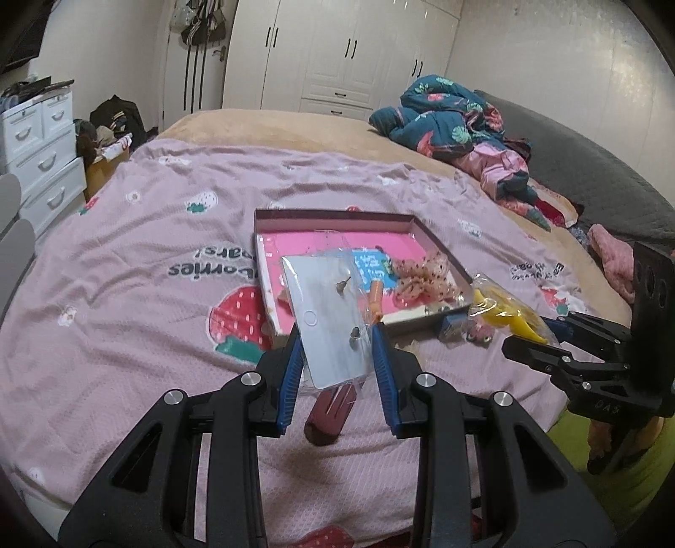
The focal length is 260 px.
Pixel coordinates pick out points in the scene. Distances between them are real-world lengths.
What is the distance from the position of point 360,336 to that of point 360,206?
1.407 feet

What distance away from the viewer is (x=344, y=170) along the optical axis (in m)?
0.637

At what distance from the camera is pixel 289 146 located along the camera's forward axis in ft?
2.623

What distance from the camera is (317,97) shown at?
7.347ft

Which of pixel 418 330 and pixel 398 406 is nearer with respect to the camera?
pixel 398 406

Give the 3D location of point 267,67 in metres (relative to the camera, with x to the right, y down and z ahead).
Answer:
(-0.675, -1.950, 1.889)

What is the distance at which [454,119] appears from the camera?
109.2 cm

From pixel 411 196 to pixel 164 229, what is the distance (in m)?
0.547

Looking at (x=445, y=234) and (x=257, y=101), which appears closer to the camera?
(x=445, y=234)

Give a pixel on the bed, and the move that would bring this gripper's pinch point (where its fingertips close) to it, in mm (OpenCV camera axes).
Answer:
[127,236], offset (-317, -83, 166)

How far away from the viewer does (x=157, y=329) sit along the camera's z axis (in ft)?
0.710

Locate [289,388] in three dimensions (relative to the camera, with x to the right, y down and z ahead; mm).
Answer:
(-16, 41, 81)

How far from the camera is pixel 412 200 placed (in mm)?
607

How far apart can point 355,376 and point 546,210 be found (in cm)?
151.2

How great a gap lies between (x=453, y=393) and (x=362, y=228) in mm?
405

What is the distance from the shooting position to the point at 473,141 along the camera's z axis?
1.071 m

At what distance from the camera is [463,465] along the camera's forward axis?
43 millimetres

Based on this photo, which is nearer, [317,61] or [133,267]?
[133,267]
